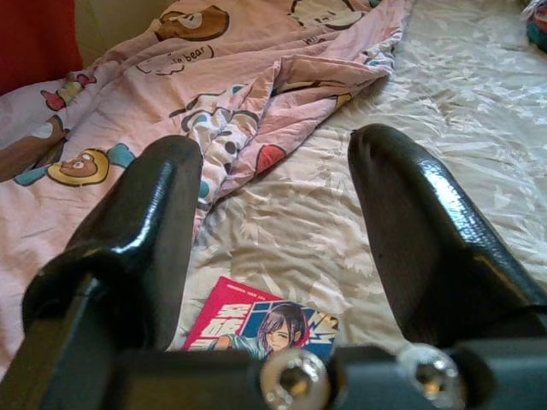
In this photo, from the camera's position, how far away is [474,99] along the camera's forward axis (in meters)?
0.695

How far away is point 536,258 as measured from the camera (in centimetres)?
45.1

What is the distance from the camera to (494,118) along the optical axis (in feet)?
2.150

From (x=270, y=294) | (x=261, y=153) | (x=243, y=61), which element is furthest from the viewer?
(x=243, y=61)

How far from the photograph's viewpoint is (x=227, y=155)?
491 mm

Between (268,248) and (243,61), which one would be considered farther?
(243,61)

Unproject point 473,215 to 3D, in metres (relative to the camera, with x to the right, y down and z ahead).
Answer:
(0.037, 0.003, 0.061)

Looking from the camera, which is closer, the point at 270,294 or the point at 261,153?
the point at 270,294

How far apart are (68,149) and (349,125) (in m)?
0.458

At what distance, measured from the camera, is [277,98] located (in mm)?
596

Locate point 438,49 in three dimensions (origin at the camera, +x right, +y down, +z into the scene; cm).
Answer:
(40.6, -36.8, 82.0)

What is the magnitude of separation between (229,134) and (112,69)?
33.4cm

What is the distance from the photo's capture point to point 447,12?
3.159ft

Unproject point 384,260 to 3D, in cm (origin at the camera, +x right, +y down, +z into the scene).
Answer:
(2.7, 1.4, 8.1)

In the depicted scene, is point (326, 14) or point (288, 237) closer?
point (288, 237)

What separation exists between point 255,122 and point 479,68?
579 mm

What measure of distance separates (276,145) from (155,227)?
48.3 cm

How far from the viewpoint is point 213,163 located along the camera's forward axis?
0.477 meters

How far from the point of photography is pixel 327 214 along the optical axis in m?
0.482

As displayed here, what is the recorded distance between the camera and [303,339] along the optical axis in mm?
360

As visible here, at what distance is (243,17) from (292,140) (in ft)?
1.514

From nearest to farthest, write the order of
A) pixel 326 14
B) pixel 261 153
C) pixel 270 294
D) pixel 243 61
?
pixel 270 294
pixel 261 153
pixel 243 61
pixel 326 14

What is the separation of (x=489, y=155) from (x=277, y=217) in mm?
398
